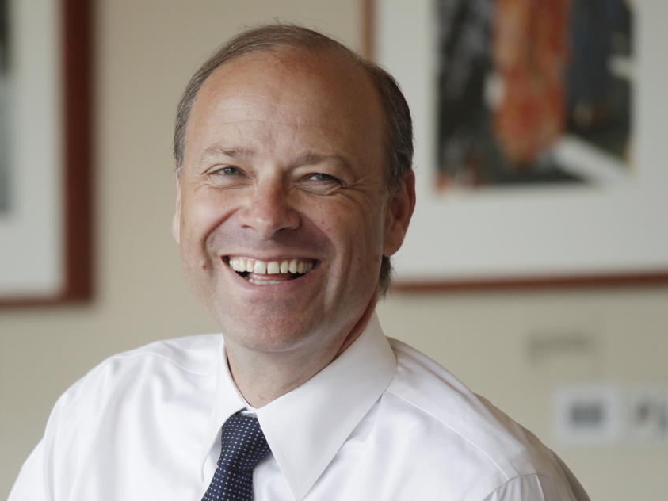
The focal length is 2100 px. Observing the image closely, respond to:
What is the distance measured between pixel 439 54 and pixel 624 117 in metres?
0.49

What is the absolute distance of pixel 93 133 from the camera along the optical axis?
18.2ft

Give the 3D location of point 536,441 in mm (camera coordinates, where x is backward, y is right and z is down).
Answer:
(-2930, 282, 266)

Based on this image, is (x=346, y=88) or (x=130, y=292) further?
(x=130, y=292)

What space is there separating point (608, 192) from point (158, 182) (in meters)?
1.25

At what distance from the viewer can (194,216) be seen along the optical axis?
9.45 ft

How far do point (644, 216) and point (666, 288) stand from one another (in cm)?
18

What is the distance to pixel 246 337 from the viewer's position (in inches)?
110

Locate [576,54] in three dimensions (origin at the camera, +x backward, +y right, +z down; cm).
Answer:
(-493, 57, -46)

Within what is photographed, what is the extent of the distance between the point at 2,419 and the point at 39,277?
1.32ft

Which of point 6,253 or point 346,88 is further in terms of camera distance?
point 6,253

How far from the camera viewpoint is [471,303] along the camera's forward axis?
5.01 meters

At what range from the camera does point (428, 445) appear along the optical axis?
108 inches

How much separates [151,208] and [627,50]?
1.34 meters

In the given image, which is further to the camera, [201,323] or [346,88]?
[201,323]

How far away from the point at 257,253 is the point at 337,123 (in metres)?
0.20

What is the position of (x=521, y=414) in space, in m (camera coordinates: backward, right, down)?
(-4.94, 0.44, 0.38)

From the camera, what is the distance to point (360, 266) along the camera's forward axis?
2844 millimetres

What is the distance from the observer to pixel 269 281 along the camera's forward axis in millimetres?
2809

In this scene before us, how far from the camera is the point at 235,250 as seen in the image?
282cm

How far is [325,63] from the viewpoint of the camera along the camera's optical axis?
2.86 m
